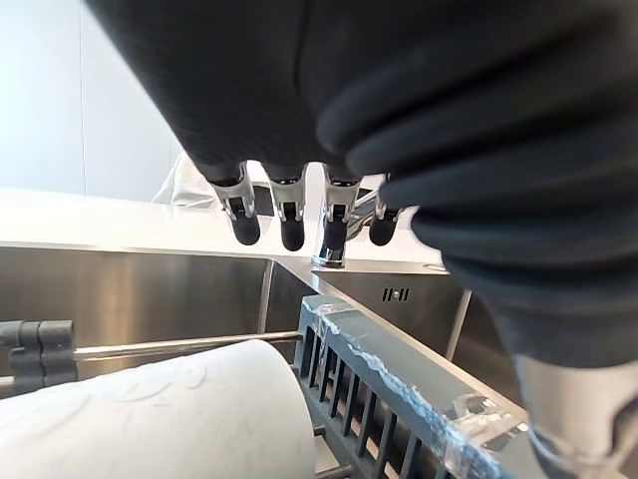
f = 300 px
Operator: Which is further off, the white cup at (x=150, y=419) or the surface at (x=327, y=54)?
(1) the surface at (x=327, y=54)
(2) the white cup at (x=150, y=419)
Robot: (2)
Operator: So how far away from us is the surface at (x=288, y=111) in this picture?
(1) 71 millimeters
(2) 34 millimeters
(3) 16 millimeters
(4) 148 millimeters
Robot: (1)
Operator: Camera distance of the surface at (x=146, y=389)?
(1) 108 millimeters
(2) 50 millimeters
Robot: (1)
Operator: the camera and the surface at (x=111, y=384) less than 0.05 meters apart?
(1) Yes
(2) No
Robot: (2)
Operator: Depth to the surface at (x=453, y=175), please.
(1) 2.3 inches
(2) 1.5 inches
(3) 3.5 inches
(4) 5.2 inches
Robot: (1)
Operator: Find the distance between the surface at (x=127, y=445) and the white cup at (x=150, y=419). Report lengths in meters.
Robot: 0.009 meters
